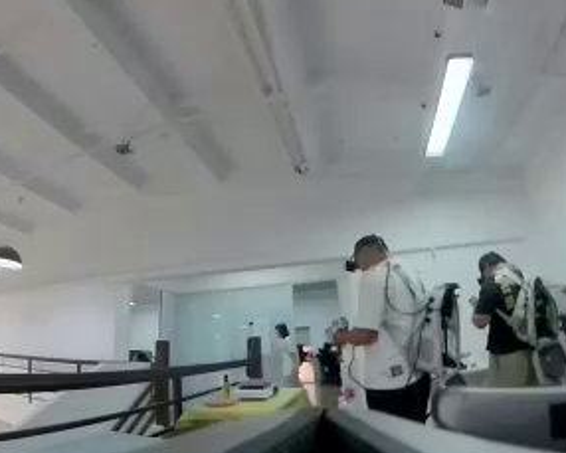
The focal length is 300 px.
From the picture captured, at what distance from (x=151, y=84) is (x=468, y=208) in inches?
160.78

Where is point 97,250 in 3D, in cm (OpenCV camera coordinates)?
(-320.5, 35.3, 479.1)

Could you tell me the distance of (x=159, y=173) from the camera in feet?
15.276

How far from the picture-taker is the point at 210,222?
4.393m

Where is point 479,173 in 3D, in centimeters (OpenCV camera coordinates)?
(272.8, -81.0, 365.4)

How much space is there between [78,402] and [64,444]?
2079mm

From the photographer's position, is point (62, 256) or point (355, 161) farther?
point (62, 256)

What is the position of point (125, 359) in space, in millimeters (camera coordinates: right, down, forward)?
(-2657, 2131, 4404)

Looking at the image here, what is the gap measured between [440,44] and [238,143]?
2701 millimetres

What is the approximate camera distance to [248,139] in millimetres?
3947

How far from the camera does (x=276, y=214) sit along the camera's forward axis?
164.43 inches

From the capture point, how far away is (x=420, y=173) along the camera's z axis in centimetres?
387.7

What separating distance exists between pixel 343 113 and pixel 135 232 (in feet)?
11.969

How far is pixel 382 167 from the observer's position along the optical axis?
404.2 cm

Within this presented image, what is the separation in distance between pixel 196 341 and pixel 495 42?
6506mm

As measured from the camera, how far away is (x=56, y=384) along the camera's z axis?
3.526ft

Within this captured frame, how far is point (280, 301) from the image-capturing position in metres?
5.615

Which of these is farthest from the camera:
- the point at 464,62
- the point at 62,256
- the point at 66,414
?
the point at 62,256

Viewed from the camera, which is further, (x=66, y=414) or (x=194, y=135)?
(x=194, y=135)

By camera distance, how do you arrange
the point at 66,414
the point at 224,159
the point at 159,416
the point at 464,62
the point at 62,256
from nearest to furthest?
1. the point at 464,62
2. the point at 66,414
3. the point at 159,416
4. the point at 224,159
5. the point at 62,256

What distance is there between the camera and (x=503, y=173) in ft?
11.686

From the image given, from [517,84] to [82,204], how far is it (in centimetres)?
687.0

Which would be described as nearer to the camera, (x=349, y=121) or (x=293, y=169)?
(x=349, y=121)
